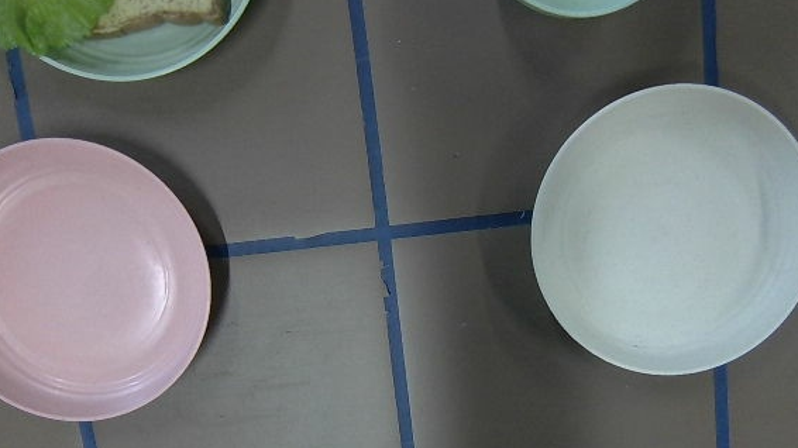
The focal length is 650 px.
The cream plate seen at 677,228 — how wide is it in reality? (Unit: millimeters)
~202 millimeters.
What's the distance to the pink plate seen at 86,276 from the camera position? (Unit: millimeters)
~476 millimeters.
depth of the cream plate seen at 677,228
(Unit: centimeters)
~47.3 centimeters.
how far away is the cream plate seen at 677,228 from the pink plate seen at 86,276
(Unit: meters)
~0.431 meters.
